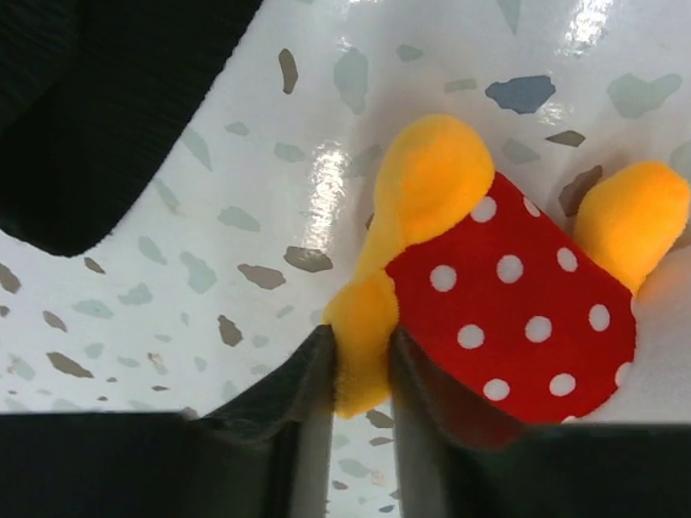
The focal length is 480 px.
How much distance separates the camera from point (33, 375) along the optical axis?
270 mm

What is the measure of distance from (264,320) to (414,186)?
120 mm

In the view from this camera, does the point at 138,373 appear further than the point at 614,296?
Yes

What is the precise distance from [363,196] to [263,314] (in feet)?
0.26

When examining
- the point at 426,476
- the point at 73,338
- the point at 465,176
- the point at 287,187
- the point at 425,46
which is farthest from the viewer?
the point at 73,338

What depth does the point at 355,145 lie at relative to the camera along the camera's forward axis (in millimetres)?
176

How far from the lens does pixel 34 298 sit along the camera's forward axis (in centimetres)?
23.7

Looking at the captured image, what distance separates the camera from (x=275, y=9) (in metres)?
0.15

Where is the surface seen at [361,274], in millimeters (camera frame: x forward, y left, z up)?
(146, -5, -5)

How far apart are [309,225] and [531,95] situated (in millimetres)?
95

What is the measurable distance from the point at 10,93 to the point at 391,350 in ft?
0.40

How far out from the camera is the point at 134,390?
0.27 m

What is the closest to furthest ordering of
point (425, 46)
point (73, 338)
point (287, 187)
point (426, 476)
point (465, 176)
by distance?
point (426, 476) < point (465, 176) < point (425, 46) < point (287, 187) < point (73, 338)

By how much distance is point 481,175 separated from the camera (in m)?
0.14

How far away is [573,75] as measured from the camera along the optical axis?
0.502 ft

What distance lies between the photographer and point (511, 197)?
0.473ft

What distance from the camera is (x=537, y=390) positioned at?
0.14 metres

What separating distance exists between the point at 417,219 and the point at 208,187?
9.4cm

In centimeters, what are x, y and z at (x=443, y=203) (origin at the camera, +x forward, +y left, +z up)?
(13.6, -2.8, 1.6)

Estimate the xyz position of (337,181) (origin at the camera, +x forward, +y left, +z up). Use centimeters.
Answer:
(18.4, 0.3, 2.9)

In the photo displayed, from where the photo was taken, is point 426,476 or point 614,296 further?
point 614,296

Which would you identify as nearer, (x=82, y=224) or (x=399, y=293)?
(x=399, y=293)

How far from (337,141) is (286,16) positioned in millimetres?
43
